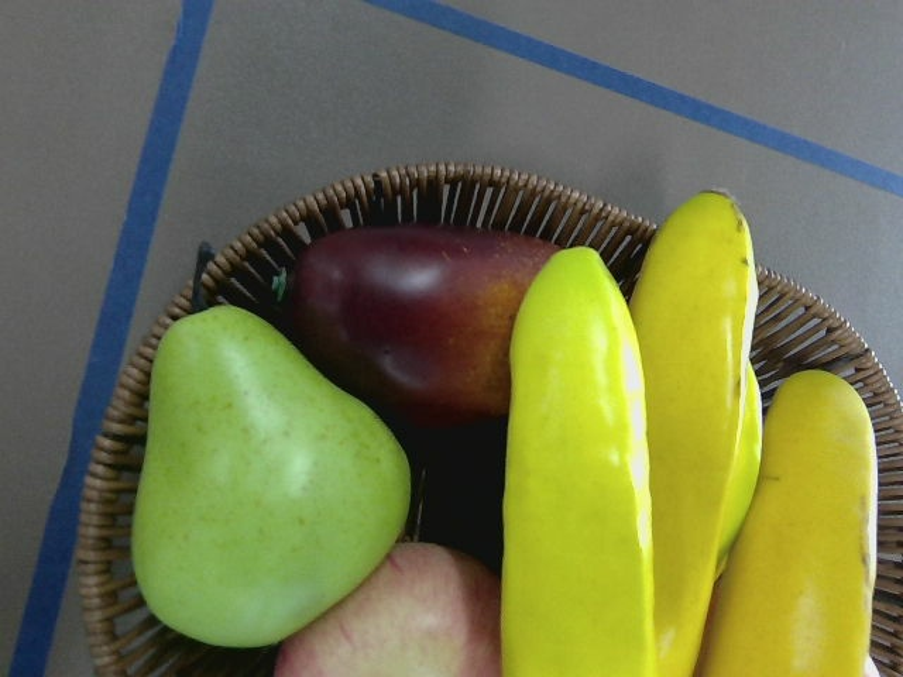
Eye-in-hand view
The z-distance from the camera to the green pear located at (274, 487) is 156 mm.
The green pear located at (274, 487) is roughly 68 mm across.
